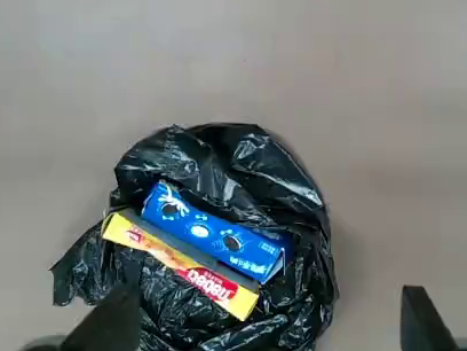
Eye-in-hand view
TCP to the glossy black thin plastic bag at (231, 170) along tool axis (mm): 362
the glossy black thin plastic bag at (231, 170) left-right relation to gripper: left
